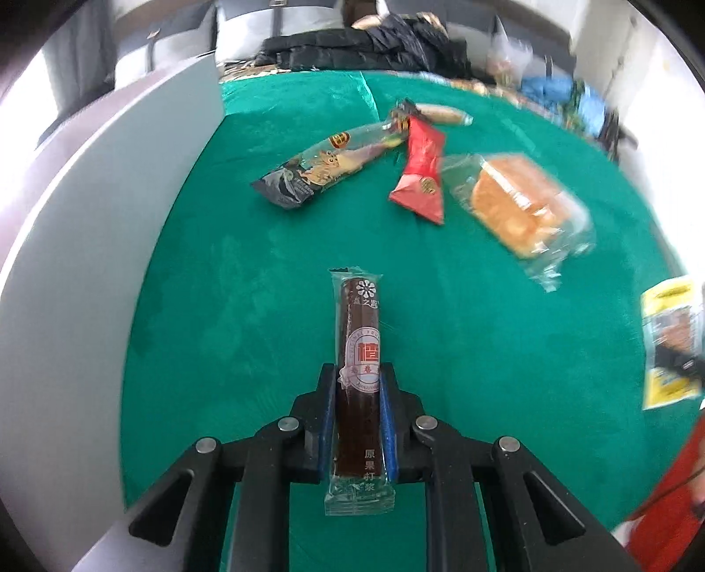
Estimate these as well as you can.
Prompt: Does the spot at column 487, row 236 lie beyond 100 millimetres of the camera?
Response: Yes.

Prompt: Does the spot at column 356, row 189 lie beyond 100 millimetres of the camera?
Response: Yes.

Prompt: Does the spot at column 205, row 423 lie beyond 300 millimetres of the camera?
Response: No.

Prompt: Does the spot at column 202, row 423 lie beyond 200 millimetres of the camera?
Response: No.

